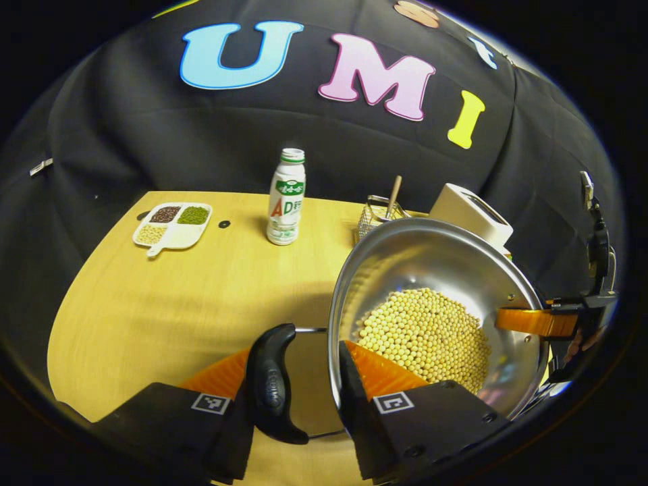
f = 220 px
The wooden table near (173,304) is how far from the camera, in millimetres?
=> ~263 mm
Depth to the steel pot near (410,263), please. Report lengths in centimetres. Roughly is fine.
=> ~23 cm
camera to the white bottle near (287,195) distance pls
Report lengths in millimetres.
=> ~354 mm
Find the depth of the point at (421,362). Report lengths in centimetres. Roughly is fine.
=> ~17 cm
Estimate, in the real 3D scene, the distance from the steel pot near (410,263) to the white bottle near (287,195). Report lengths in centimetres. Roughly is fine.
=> ~23 cm
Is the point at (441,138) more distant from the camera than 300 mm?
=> yep
